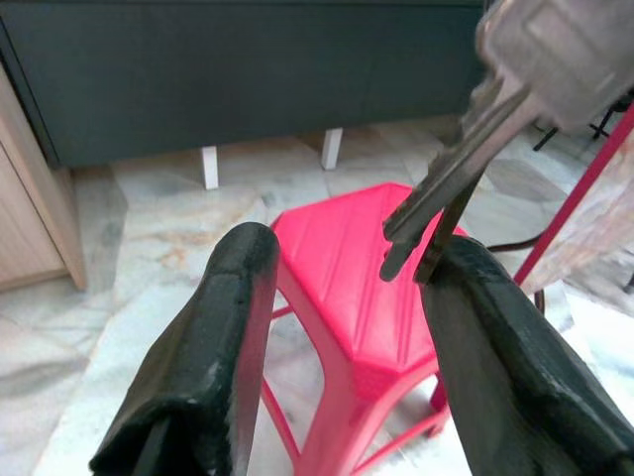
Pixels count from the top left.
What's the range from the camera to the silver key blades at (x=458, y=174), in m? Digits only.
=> 0.066
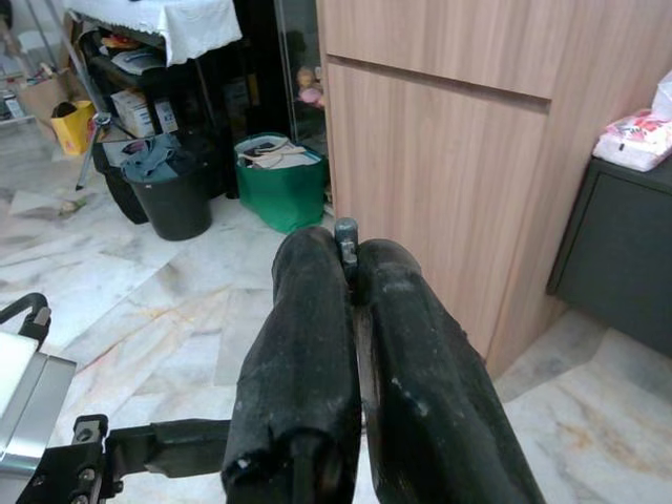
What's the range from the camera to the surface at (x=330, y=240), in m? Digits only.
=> 0.093
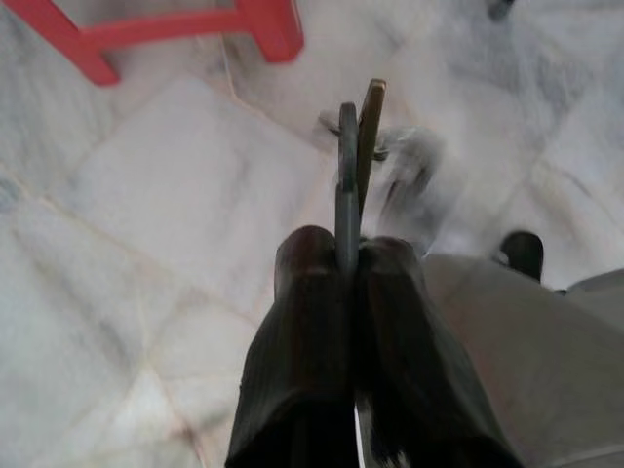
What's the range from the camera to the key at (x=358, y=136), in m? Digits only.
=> 0.087
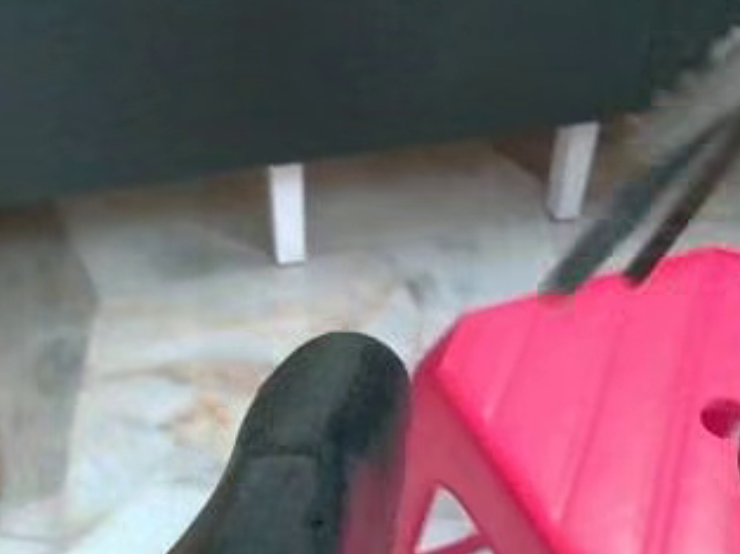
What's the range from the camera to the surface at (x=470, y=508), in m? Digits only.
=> 0.516
